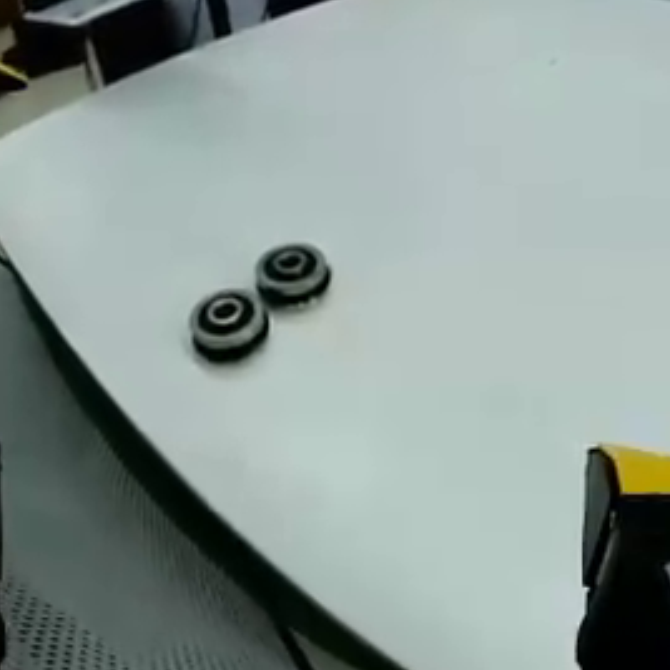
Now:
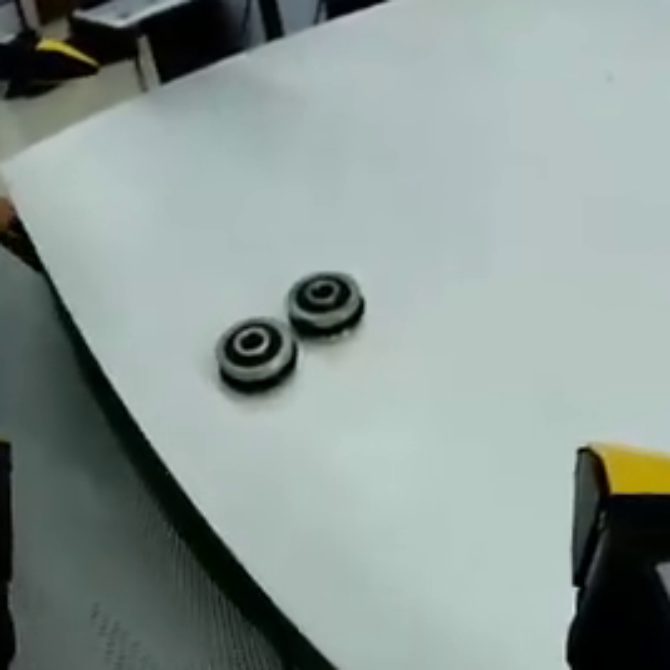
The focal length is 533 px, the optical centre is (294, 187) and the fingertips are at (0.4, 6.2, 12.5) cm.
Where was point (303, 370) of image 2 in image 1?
[274, 337]
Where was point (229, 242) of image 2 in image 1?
[192, 223]
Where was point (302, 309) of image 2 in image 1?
[270, 279]
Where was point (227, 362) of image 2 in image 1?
[200, 332]
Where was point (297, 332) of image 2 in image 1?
[266, 301]
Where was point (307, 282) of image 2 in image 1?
[274, 253]
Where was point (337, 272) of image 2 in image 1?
[303, 243]
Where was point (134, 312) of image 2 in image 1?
[102, 296]
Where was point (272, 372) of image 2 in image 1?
[245, 340]
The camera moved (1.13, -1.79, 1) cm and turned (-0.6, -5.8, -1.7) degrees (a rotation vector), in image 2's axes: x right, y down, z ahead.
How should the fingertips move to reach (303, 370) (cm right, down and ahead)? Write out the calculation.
Match in image 1: (274, 337)
Lens distortion: small
Without the rotation = (274, 337) rotated by (0.6, 5.8, 1.7) degrees = (324, 331)
Disparity in y = 331 − 370 = -39 px
Pixels from centre = 331 − 187 = 144 px
Depth = (focal length × move down − pixels from centre × move ahead) ÷ disparity = (533 × (-1.79) − 144 × 1) ÷ (-39) = (-954.07 − 144) ÷ (-39) = -1098.07 ÷ (-39) = 28.2 cm
Right of the camera ≈ 0.4 cm
Down from the camera ≈ 10.1 cm
From the fingertips = (right, down, depth) − fingertips = (0.4, 10.1, 28.2) − (0.4, 6.2, 12.5) = (0.0, 3.9, 15.7) cm
Would closing now pinch that exact spot? no
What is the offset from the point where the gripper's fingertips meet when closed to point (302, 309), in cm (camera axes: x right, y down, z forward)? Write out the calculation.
Match in image 1: (270, 279)
Lens distortion: small
Without the rotation = (270, 279) rotated by (0.6, 5.8, 1.7) degrees = (321, 273)
Disparity in y = 273 − 309 = -36 px
Pixels from centre = 273 − 187 = 86 px
Depth = (focal length × move down − pixels from centre × move ahead) ÷ disparity = (533 × (-1.79) − 86 × 1) ÷ (-36) = (-954.07 − 86) ÷ (-36) = -1040.07 ÷ (-36) = 28.9 cm
Right of the camera = (x − centre x) × depth ÷ focal length = (302 − 294) × 28.9 ÷ 533 = 0.4 cm
Down from the camera = (y − centre y) × depth ÷ focal length = (309 − 187) × 28.9 ÷ 533 = 6.6 cm
From the fingertips = (right, down, depth) − fingertips = (0.4, 6.6, 28.9) − (0.4, 6.2, 12.5) = (0.0, 0.4, 16.4) cm
Would closing now pinch that exact spot? no
